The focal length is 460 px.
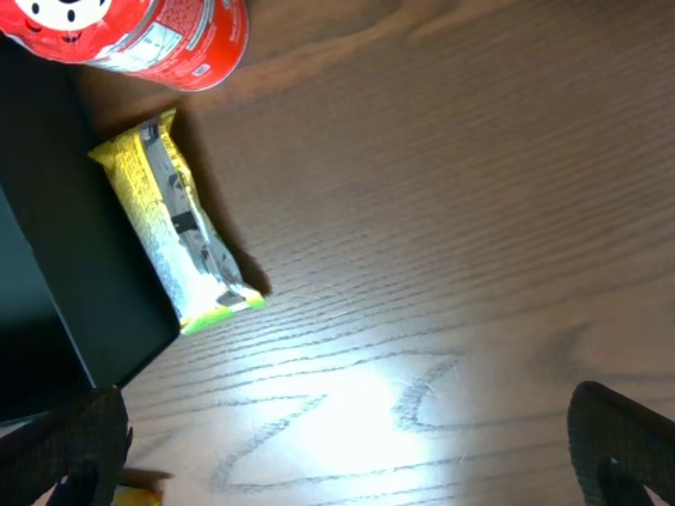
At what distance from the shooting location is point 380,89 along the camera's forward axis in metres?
0.245

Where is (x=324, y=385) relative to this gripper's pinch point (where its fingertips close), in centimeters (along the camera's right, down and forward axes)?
(-0.9, 5.0, 19.5)

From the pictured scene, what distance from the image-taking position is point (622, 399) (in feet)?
0.265

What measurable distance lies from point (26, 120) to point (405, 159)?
0.626ft

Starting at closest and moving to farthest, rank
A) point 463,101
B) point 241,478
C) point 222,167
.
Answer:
point 463,101, point 222,167, point 241,478

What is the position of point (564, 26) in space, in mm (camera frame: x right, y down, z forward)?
(115, -115, 228)

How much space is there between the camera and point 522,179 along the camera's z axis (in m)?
0.248

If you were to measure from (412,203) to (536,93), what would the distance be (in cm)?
8.6

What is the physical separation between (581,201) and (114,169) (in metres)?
0.257

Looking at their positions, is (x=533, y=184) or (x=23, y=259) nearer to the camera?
(x=533, y=184)

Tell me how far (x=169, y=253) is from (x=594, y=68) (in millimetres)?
247

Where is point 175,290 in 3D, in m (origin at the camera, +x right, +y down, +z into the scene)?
(-0.095, 0.022, 0.267)

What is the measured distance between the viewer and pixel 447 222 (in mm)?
258

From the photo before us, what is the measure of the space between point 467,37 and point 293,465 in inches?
11.12

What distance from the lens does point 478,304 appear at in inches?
10.51

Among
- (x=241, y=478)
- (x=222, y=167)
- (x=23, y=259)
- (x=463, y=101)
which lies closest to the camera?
(x=463, y=101)

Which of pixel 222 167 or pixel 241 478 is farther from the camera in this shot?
pixel 241 478

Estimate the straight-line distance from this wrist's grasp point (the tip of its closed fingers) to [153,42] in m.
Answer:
0.155

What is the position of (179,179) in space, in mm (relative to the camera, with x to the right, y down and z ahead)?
(-85, -40, 246)

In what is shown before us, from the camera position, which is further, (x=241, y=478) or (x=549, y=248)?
(x=241, y=478)

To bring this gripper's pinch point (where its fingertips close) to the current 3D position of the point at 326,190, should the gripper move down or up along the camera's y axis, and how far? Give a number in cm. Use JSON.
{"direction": "up", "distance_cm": 7.0}

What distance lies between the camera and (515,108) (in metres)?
0.240

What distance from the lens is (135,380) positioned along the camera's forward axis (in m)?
0.305

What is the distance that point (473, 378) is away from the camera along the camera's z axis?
0.912 ft

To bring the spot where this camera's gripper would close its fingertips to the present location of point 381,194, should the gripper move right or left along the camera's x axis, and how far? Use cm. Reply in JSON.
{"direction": "right", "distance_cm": 2.5}

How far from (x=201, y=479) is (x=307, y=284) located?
164 millimetres

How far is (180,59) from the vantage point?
0.650 feet
